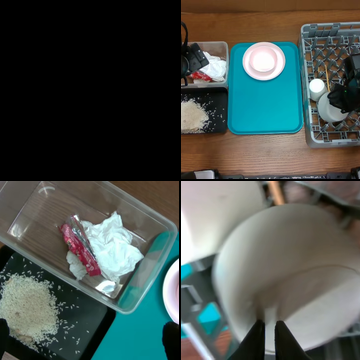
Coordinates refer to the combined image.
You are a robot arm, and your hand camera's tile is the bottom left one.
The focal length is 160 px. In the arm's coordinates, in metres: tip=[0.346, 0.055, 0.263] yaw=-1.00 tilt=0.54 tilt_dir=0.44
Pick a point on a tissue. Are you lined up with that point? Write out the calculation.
Tissue: pixel (113, 245)
Going straight down, the gripper lands at: (77, 295)
Error right in the picture ≈ 0.074 m
Error up in the picture ≈ 0.107 m
Picture right, in the arm's axes = (cos(yaw), sin(yaw)) = (cos(-1.00), sin(-1.00)) = (0.540, -0.841)
Picture up, in the arm's axes = (-sin(yaw), cos(yaw)) = (0.841, 0.540)
Move = error right * picture right + error up * picture up = 0.074 * (0.540, -0.841) + 0.107 * (0.841, 0.540) = (0.130, -0.004) m
Target = tip + move = (0.346, 0.055) + (0.130, -0.004) = (0.476, 0.051) m
Length of the move = sqrt(0.130^2 + (-0.004)^2) = 0.130 m
Lined up (within 0.02 m)? 0.130 >= 0.02, so no
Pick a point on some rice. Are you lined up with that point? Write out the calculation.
Rice: pixel (28, 307)
Going straight down, the gripper lands at: (77, 295)
Error right in the picture ≈ -0.106 m
Error up in the picture ≈ -0.028 m
Picture right, in the arm's axes = (cos(yaw), sin(yaw)) = (cos(-1.00), sin(-1.00)) = (0.540, -0.841)
Picture up, in the arm's axes = (-sin(yaw), cos(yaw)) = (0.841, 0.540)
Move = error right * picture right + error up * picture up = -0.106 * (0.540, -0.841) + (-0.028) * (0.841, 0.540) = (-0.081, 0.074) m
Target = tip + move = (0.346, 0.055) + (-0.081, 0.074) = (0.265, 0.129) m
Length of the move = sqrt((-0.081)^2 + 0.074^2) = 0.110 m
Lined up (within 0.02 m)? 0.110 >= 0.02, so no
